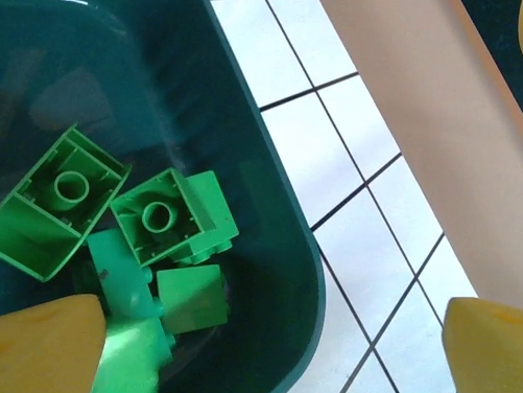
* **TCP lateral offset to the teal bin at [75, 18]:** left by 113 mm
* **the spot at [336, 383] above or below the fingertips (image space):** below
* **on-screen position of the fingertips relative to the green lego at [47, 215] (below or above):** below
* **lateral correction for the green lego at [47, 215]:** left
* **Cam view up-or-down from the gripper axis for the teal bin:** up
